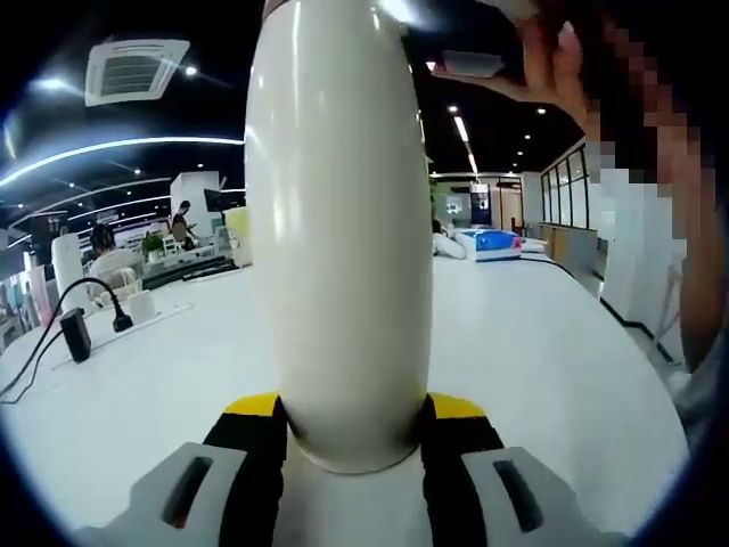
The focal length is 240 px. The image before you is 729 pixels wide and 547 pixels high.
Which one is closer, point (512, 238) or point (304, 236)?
point (304, 236)

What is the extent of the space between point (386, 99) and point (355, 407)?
102 mm

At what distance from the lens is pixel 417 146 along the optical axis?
0.068m

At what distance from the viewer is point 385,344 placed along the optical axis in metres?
0.074

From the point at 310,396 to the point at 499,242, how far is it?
1.825 feet

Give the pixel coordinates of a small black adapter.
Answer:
(75,334)

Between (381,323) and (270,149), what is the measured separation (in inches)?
2.47

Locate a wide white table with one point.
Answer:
(547, 342)

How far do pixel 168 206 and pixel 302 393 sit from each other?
20.338 ft

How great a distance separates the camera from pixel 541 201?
189.95 inches

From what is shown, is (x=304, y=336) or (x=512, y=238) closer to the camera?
(x=304, y=336)

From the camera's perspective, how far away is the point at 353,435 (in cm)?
8.0

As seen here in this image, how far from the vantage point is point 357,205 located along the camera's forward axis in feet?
0.205

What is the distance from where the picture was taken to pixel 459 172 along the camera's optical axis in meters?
4.959

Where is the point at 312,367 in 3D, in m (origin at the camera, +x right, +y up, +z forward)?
(-0.018, -0.028, 0.074)

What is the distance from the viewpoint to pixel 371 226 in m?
0.065

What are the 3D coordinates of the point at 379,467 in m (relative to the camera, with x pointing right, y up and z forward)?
(0.005, -0.086, 0.087)

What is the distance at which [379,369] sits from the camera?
7.5 cm

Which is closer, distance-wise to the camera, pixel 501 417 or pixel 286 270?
pixel 286 270
